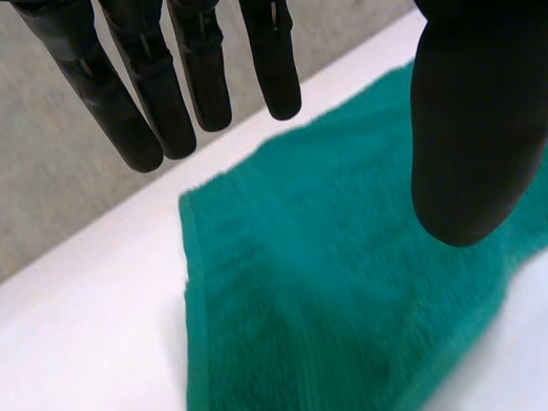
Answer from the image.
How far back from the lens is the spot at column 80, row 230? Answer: 61cm
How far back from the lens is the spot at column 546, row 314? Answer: 18cm
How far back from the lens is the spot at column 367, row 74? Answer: 57cm
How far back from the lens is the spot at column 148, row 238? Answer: 45cm
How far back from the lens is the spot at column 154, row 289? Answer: 35cm
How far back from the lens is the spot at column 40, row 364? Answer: 34cm
